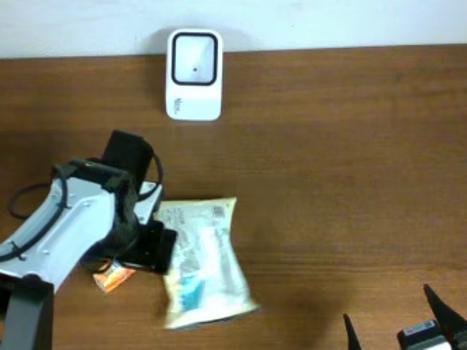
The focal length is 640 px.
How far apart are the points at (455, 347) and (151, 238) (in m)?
0.39
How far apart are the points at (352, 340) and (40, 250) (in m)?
0.38
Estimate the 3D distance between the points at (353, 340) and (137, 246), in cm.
29.4
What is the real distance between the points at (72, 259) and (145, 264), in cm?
23.4
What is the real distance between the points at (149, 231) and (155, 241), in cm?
1.6
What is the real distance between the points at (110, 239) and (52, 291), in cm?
27.1
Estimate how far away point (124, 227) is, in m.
0.77
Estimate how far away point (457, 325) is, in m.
0.70
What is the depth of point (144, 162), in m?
0.79
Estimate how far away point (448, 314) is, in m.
0.71
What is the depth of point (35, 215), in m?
0.59
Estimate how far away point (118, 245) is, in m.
0.80
